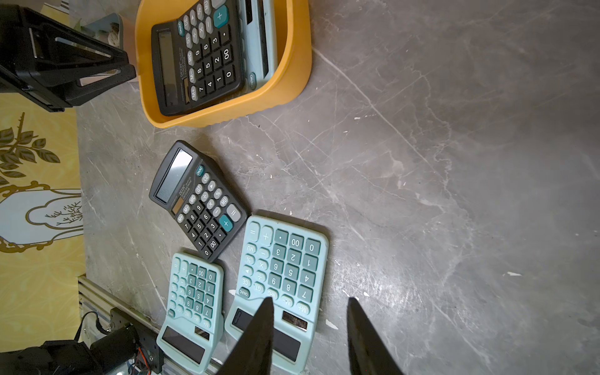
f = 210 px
**Sweeping across the picture rightward, which of the black calculator at (x=190, y=189) or the light-blue calculator at (x=284, y=252) gets touched first?
a: the black calculator b: the light-blue calculator**
a: the black calculator

**From the wrist camera's view, on which side of the gripper, right or left, could another object sit while sharing the black calculator at (x=190, y=189)'s side?
a: right b: left**
b: left

